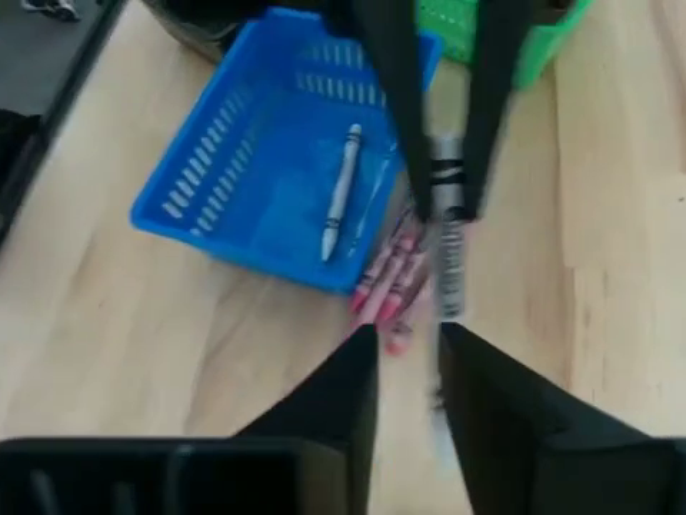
(1) Please tell me the depth of the spot at (586, 409) as seen from the camera.
a: 63 millimetres b: 33 millimetres c: 10 millimetres d: 18 millimetres
Solution: a
(2) Which of the spot at (463, 193) or the spot at (60, 392) is the shorter distance from the camera?
a: the spot at (60, 392) b: the spot at (463, 193)
Solution: b
(3) Distance between the spot at (126, 292) and the spot at (468, 299) please
a: 191 millimetres b: 356 millimetres
Solution: a
(4) What's the length of the vector from the spot at (540, 129) to the spot at (433, 45)?
a: 90 millimetres b: 205 millimetres c: 136 millimetres d: 60 millimetres
Solution: a
